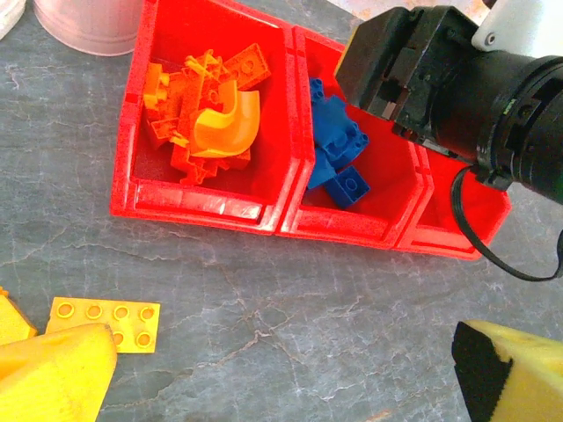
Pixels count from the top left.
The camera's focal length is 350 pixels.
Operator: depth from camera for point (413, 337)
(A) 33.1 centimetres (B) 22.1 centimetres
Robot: A
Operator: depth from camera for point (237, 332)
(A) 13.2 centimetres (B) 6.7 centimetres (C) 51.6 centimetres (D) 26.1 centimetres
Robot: D
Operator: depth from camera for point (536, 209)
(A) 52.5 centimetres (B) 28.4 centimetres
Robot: A
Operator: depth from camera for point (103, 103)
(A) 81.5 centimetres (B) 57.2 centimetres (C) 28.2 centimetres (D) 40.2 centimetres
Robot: C
